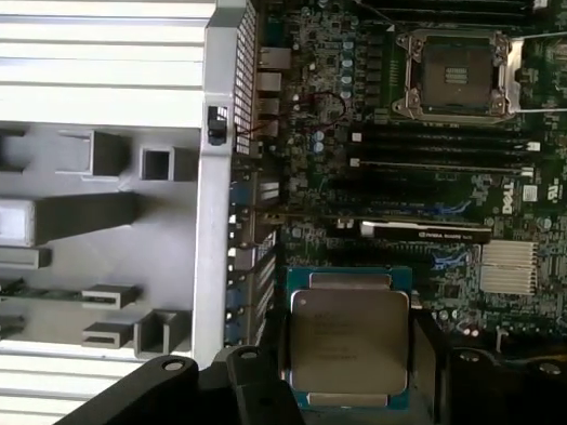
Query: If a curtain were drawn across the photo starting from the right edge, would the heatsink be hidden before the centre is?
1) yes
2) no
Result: 1) yes
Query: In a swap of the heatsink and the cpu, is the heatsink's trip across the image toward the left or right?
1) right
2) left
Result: 2) left
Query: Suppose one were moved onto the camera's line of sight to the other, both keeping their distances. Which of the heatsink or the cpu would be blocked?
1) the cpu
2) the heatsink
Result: 2) the heatsink
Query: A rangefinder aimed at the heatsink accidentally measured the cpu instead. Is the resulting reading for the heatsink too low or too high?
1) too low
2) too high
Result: 1) too low
